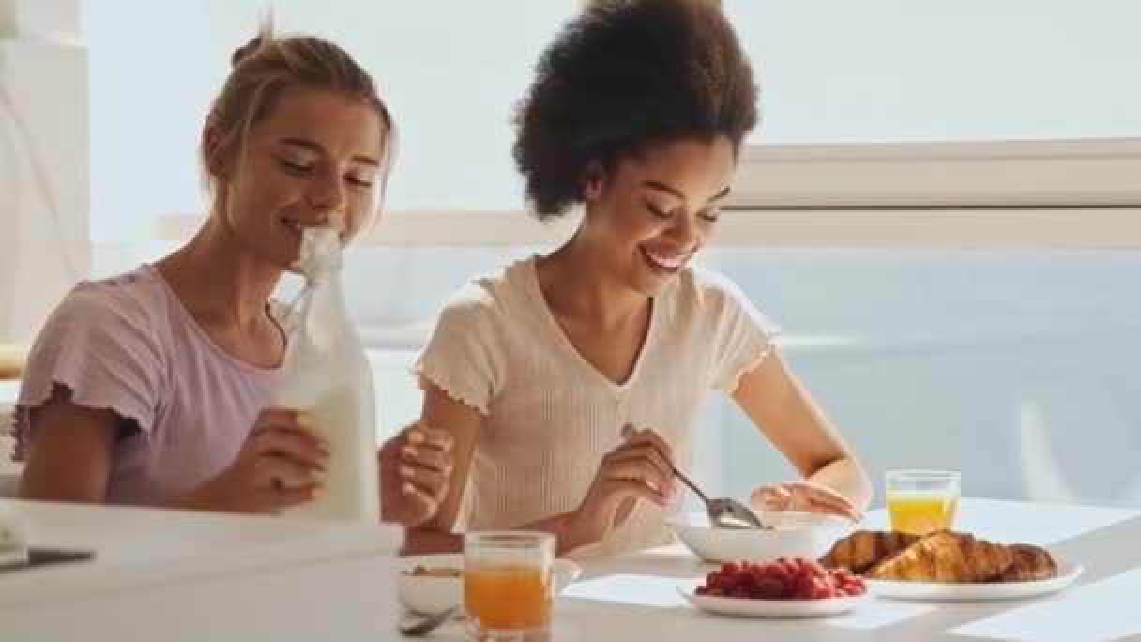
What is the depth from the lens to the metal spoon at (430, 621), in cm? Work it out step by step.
Opposite edges: (399, 633), (462, 609)
Real size parallel to the image plane: about 6.1 cm
Apparent size = sqrt((462 - 399)^2 + (633 - 609)^2) = 67 px
Focal length: about 2050 px
Distance from the camera = focal length * real size / apparent size = 2050 * 6.1 / 67 = 186.6 cm
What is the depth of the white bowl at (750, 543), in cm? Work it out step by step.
Opposite edges: (670, 527), (854, 527)
Real size parallel to the image plane: about 21.1 cm
Apparent size = 854 - 670 = 184 px
Distance from the camera = focal length * real size / apparent size = 2050 * 21.1 / 184 = 235.1 cm
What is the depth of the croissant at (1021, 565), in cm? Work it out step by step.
Opposite edges: (999, 573), (1057, 573)
Real size parallel to the image plane: about 6.3 cm
Apparent size = 1057 - 999 = 58 px
Distance from the camera = focal length * real size / apparent size = 2050 * 6.3 / 58 = 222.7 cm
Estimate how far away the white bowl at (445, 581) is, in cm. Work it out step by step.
Opposite edges: (396, 577), (578, 577)
Real size parallel to the image plane: about 16.7 cm
Apparent size = 578 - 396 = 182 px
Distance from the camera = focal length * real size / apparent size = 2050 * 16.7 / 182 = 188.1 cm
